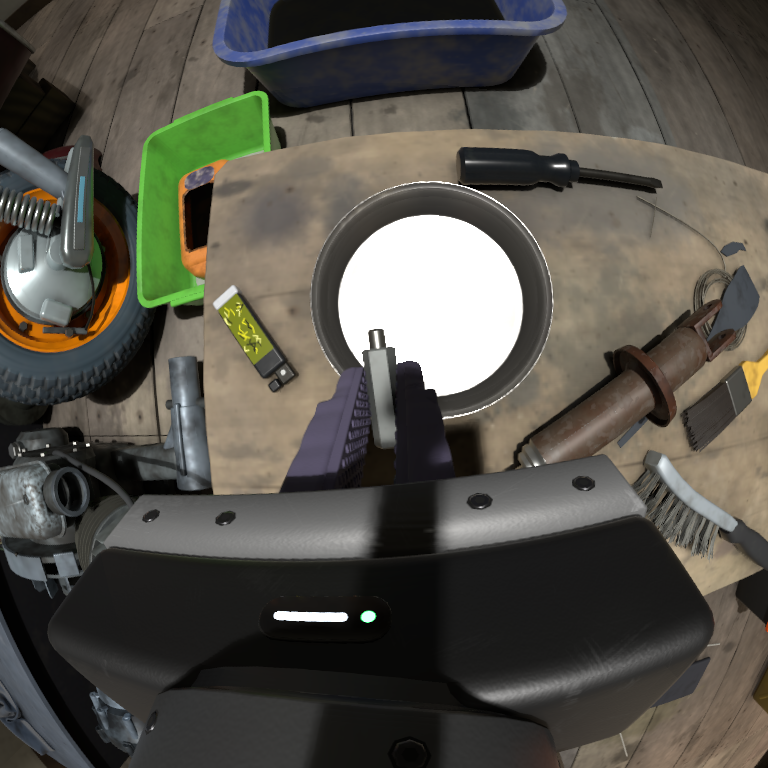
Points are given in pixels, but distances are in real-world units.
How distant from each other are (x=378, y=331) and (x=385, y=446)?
54mm

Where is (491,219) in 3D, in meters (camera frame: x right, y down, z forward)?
(0.071, -0.109, 0.231)

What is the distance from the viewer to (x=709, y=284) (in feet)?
0.780

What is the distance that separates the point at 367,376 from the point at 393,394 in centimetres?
1.5

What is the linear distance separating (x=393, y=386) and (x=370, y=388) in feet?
0.036

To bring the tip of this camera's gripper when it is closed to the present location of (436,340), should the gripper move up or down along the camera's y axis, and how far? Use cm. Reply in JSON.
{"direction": "up", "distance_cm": 3.0}

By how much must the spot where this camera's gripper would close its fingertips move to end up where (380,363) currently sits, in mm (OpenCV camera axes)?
(-2, -11, -12)

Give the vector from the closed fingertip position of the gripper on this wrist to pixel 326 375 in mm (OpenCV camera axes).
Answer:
(-41, -8, 85)

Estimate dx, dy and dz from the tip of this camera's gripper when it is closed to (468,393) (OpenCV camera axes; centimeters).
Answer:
(5.5, 0.5, 5.9)

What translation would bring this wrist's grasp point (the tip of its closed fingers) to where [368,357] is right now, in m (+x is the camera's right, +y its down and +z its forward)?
(-0.007, -0.014, -0.011)

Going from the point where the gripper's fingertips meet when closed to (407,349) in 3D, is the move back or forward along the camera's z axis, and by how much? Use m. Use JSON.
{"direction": "forward", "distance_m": 0.068}

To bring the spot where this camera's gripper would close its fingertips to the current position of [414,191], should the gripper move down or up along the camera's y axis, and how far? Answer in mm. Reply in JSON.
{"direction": "up", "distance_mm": 126}

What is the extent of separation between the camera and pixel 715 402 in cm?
23.6

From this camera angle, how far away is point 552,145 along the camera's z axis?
25.1 cm

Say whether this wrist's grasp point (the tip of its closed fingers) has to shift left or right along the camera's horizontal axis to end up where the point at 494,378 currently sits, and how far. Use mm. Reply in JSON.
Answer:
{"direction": "right", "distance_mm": 72}

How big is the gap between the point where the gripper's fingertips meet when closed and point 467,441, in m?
0.105

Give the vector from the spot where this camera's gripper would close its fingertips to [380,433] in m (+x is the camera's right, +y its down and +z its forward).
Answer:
(-0.002, 0.022, -0.008)

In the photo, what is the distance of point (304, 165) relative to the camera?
0.879ft

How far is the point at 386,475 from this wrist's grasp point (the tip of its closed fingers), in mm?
105

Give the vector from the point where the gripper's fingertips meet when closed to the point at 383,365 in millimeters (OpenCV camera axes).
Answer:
(0, -10, -12)
